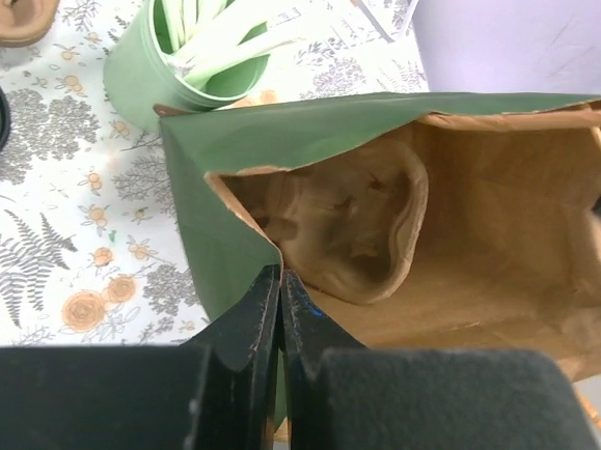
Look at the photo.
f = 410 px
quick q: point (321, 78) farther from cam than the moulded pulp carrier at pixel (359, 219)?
Yes.
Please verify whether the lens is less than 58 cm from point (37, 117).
Yes.
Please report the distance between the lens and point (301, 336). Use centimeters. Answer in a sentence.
Measured from the camera, point (301, 336) is 8.3 cm away.
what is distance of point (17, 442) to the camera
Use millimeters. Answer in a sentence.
Relative to the camera, point (17, 442) sits at a depth of 28 mm.
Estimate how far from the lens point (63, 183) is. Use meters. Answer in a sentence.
The camera sees point (63, 183) at a depth of 0.385 m.
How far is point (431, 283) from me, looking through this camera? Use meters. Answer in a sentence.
The z-distance from the camera to point (431, 283) is 0.289 m.
